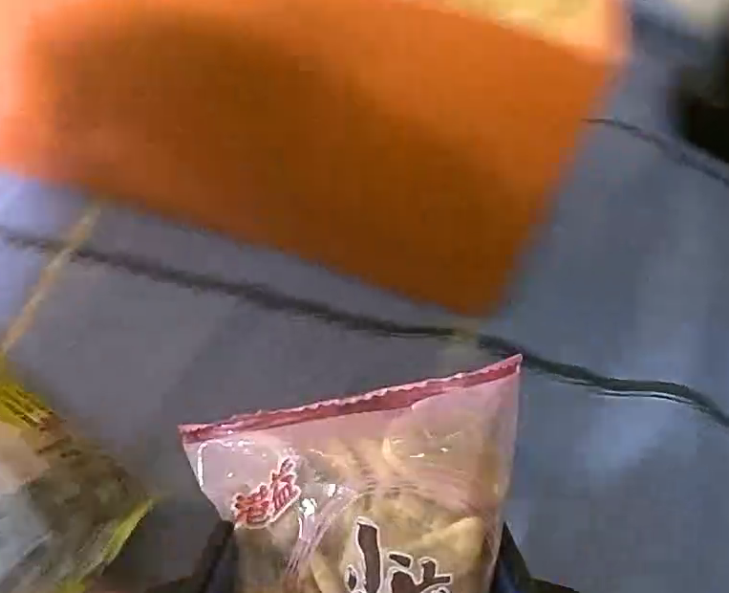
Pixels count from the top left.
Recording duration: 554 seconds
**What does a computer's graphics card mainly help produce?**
Images on the screen

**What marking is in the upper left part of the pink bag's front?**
Red characters with a white outline

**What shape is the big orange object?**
Boxy, with straight edges

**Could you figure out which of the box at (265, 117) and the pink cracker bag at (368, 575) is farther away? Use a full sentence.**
Out of the box at (265, 117) and the pink cracker bag at (368, 575), the one further from the camera is the box.

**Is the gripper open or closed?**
The gripper is closed around a snack bag.

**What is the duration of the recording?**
The recording lasts 554 seconds.

